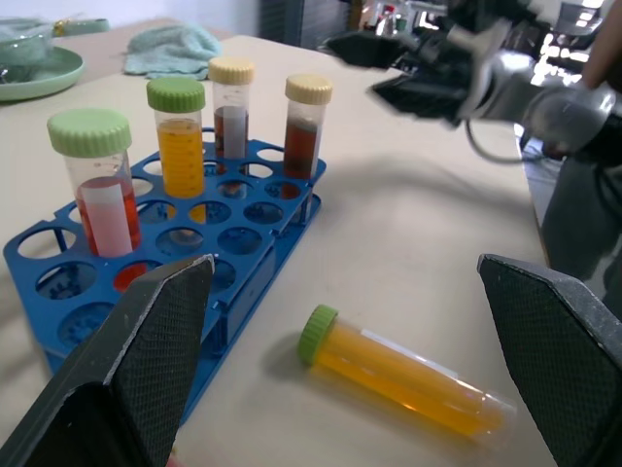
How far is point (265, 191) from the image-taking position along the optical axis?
0.956 feet

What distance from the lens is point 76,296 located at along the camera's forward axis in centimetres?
20.0

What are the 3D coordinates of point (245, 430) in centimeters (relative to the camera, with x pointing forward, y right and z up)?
(18.8, -3.2, -9.7)

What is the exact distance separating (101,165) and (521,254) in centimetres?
33.1

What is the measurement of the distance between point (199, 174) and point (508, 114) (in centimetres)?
28.7

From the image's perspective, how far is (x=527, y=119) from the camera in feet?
1.167

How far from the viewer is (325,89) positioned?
0.876 feet

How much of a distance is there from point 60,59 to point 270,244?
494mm

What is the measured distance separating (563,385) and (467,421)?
0.471 feet

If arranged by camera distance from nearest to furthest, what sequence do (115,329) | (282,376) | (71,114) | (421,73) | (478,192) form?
(115,329) → (71,114) → (282,376) → (421,73) → (478,192)

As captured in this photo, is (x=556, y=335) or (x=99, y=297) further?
(x=99, y=297)

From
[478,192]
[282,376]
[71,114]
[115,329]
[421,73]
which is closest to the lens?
[115,329]

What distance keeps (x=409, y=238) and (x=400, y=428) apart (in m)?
0.171

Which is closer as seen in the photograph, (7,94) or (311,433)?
(311,433)

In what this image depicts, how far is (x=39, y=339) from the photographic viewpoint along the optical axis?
16.4 cm

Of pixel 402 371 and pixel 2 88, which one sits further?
pixel 2 88

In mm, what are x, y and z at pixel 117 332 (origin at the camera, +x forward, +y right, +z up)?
(62, -32, -16)

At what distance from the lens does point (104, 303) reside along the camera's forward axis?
0.186m

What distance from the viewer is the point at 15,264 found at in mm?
196

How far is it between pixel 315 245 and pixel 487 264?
0.218 m

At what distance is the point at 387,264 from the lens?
0.996ft

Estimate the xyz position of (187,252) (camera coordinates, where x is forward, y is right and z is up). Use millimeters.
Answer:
(231, -75, -11)

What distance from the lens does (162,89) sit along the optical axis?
220mm
